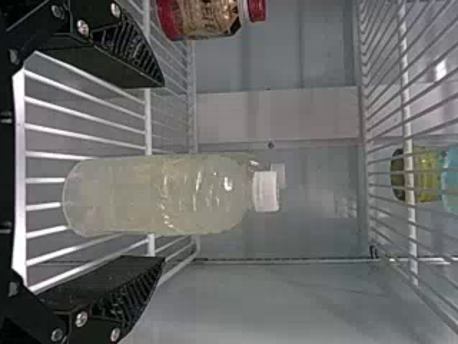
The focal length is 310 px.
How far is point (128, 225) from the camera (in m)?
0.220
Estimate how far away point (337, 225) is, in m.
0.508
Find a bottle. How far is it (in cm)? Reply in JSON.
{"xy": [162, 195], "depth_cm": 21.5}
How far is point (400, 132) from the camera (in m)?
0.499
